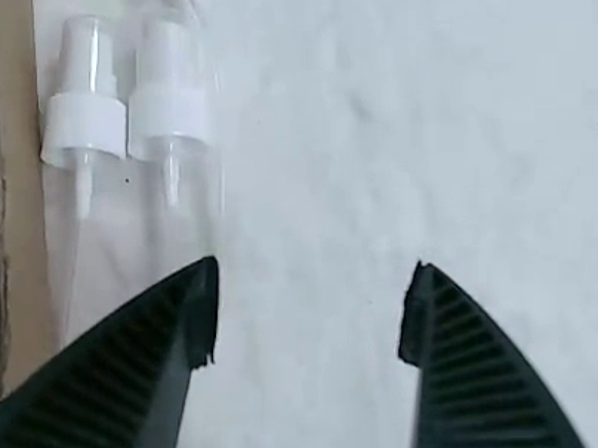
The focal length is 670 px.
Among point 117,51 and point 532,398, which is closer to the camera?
point 532,398

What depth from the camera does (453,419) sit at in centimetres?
9.5

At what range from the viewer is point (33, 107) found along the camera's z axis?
0.195 meters

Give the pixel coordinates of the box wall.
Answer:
(5, 154)

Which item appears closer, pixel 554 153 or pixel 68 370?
pixel 68 370

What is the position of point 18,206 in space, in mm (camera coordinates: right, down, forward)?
(-71, -5, 166)

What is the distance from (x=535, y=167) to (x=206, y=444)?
0.134 meters

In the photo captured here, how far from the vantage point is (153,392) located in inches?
4.01

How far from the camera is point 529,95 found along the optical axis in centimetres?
22.4

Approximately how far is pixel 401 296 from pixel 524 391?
108 millimetres

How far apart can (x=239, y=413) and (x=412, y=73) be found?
0.399ft

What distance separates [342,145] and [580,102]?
0.265ft

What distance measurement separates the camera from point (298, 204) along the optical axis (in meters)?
0.210

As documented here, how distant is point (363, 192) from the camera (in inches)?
8.36

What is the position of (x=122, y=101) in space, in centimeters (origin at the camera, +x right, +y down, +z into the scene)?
(-5.5, -3.8, 20.4)

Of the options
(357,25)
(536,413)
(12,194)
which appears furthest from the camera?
(357,25)

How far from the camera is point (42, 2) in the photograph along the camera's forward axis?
0.212m

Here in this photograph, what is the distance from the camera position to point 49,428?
9.0 centimetres
